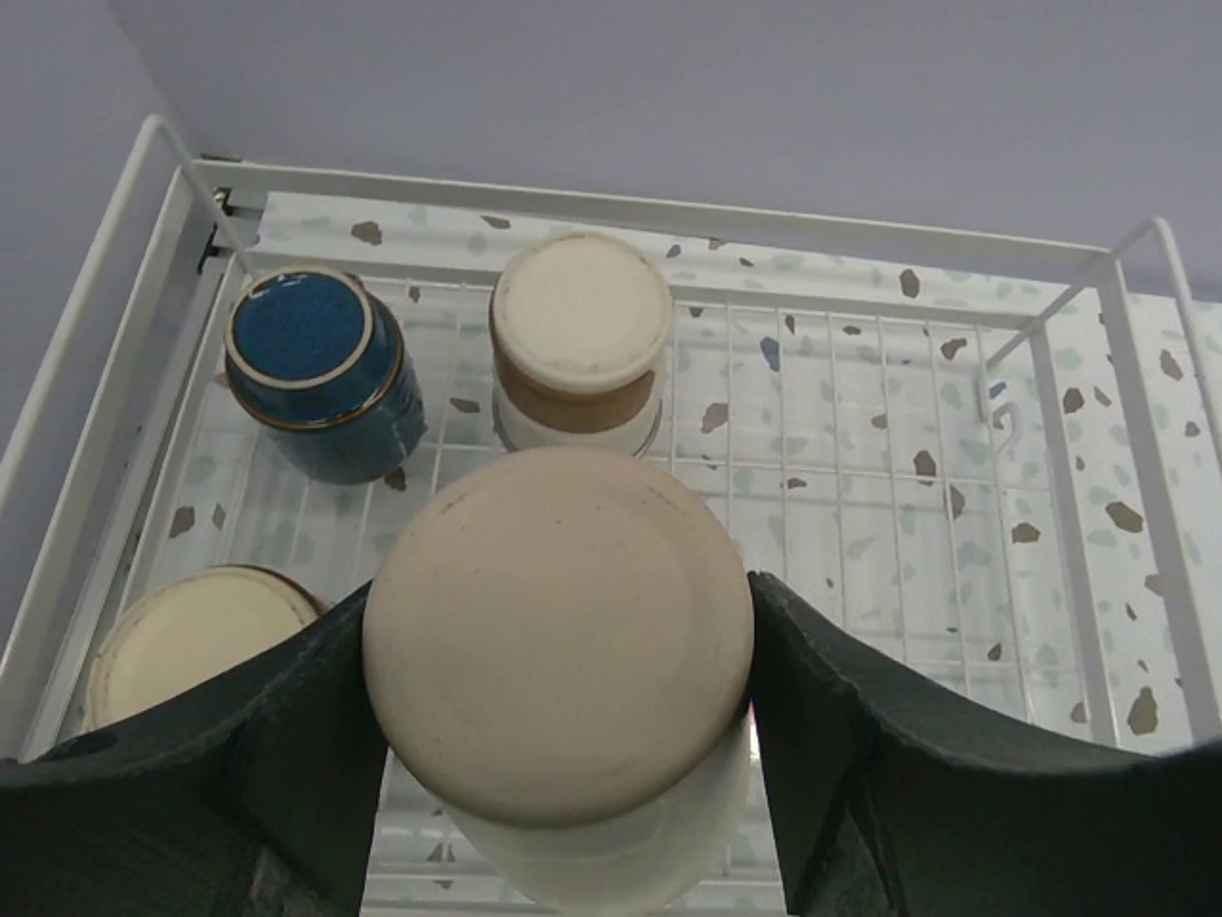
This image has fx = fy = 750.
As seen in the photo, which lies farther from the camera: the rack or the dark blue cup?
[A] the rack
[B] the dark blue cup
A
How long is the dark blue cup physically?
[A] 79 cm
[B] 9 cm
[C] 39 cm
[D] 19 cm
B
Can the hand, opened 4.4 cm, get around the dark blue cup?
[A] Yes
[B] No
B
